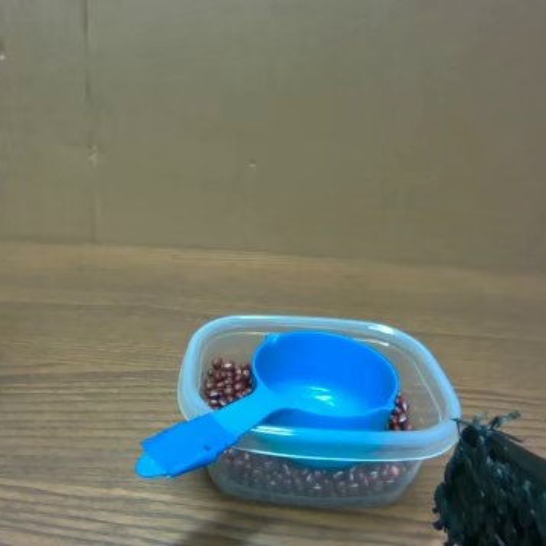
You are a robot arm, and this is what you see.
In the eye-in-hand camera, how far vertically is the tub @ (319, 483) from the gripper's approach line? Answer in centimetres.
down by 14.9 cm
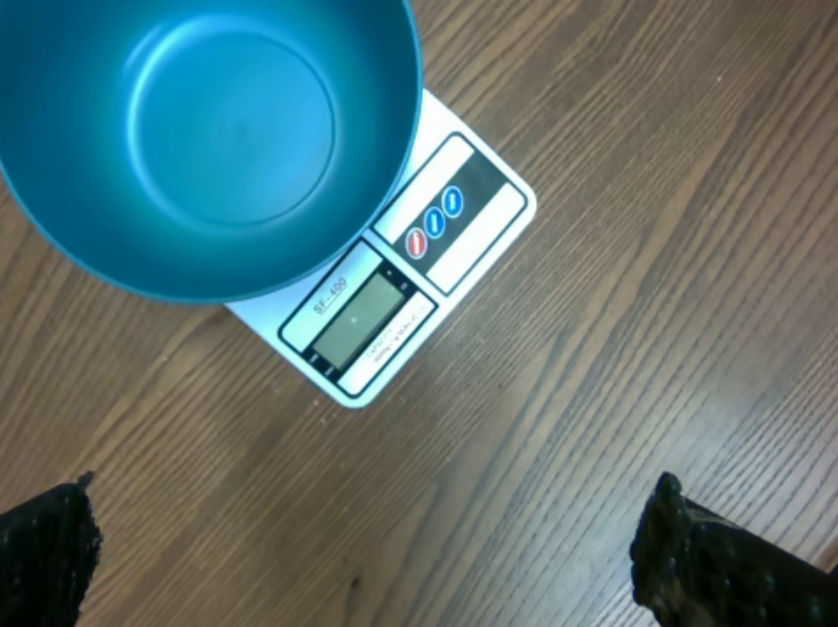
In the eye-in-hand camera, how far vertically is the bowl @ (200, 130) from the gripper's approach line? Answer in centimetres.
up by 3.2 cm
